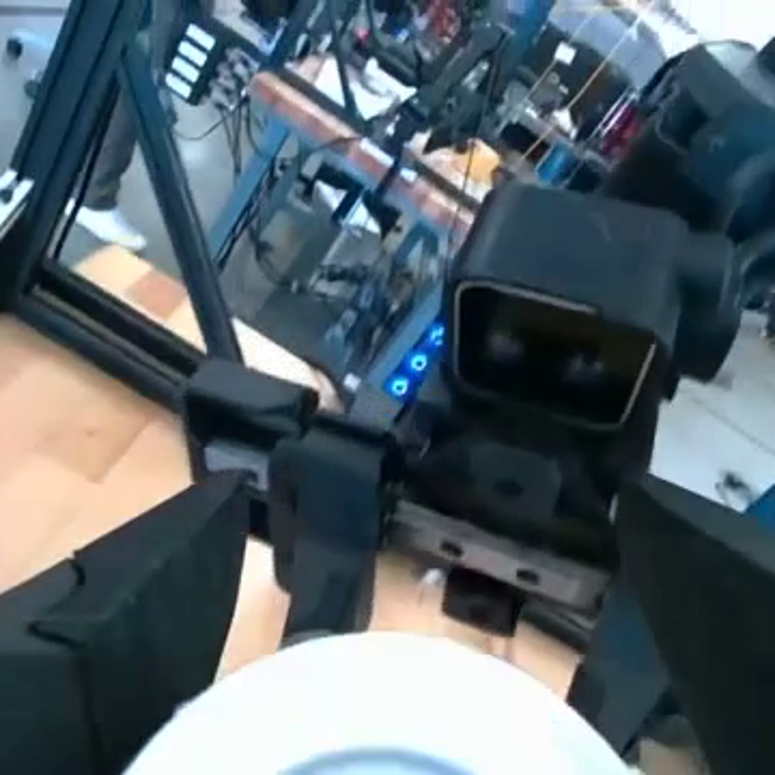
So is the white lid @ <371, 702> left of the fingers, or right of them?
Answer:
left
